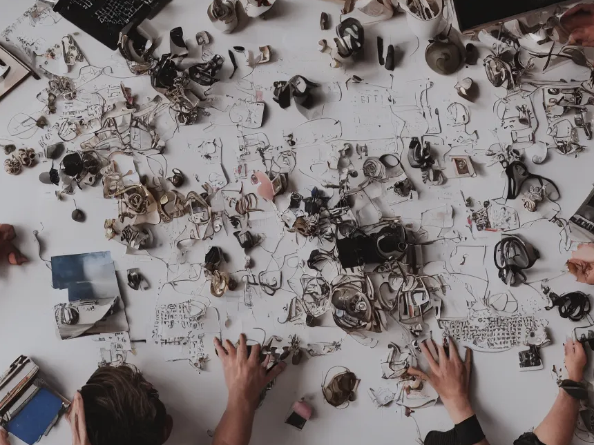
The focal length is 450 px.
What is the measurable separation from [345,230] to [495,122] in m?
0.74

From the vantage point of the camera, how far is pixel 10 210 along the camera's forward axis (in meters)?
1.89

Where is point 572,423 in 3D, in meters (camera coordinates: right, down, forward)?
(1.02, 0.75, 1.66)

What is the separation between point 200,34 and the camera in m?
1.87

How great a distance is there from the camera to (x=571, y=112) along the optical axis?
5.79 feet

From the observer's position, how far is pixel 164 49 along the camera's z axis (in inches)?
74.4

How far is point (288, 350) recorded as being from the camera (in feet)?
5.87

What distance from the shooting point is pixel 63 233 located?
187 centimetres

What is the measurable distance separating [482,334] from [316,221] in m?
0.78

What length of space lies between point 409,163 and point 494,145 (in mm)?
344

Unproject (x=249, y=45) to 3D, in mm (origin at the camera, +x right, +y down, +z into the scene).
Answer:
(-197, -738, 1879)

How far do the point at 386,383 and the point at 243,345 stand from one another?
1.89 feet

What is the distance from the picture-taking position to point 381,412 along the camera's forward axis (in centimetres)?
176

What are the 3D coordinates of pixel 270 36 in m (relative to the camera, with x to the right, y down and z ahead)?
(-0.11, -0.77, 1.88)

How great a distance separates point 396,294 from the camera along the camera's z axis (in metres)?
1.76

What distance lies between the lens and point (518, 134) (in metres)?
1.77

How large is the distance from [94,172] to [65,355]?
75 centimetres

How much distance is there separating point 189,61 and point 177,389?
4.41 feet
